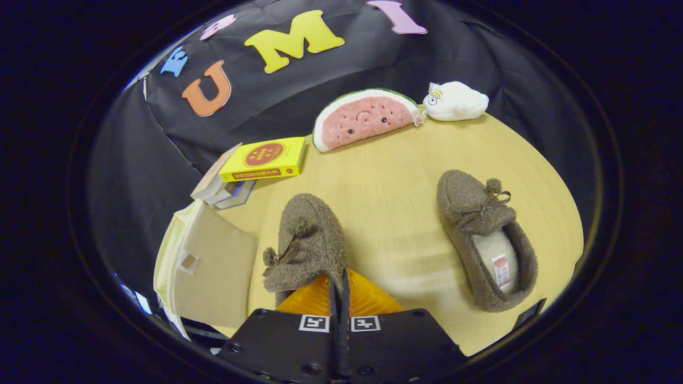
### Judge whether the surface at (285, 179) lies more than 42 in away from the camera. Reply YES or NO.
NO

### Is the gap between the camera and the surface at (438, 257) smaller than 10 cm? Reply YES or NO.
NO

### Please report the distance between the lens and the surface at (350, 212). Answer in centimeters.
29.4 cm

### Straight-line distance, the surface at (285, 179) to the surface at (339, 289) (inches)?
16.6 in

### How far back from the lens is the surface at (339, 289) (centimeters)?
10.4 cm

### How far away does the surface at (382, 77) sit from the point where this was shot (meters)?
0.525 m

